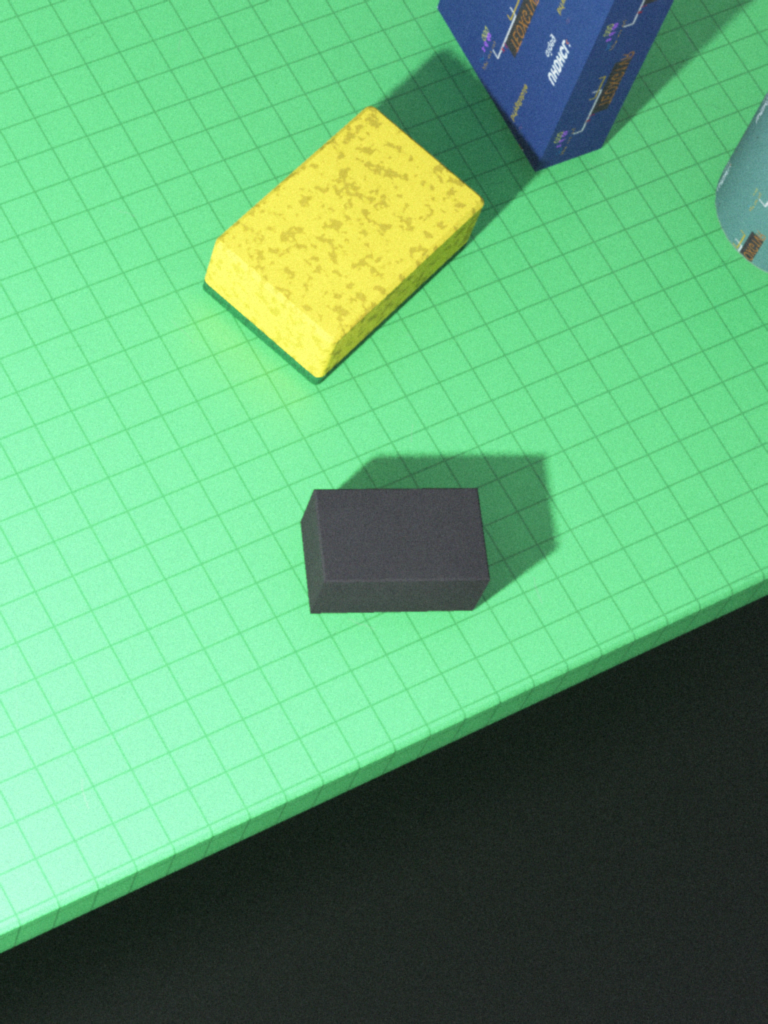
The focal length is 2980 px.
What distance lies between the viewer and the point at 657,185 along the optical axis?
1359 mm

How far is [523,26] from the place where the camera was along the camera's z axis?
4.292 feet

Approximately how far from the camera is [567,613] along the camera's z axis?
1.253 meters

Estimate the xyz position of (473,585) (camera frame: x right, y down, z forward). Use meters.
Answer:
(0.037, 0.030, 1.220)

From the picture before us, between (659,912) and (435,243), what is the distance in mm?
769

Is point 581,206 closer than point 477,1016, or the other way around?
point 581,206

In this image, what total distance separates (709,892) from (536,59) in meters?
0.787

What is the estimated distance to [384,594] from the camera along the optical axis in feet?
3.996

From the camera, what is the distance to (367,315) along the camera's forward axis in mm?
1256

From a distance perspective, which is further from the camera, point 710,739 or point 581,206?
point 710,739

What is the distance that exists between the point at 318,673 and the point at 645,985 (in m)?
0.751

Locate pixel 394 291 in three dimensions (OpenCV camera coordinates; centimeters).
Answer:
(0.4, -9.4, 126.6)

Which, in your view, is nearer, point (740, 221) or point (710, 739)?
point (740, 221)

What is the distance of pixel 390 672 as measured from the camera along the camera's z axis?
1224 millimetres

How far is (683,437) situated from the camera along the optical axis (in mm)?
1303

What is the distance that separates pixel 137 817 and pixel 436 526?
0.171 m

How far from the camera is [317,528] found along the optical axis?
1.211 meters
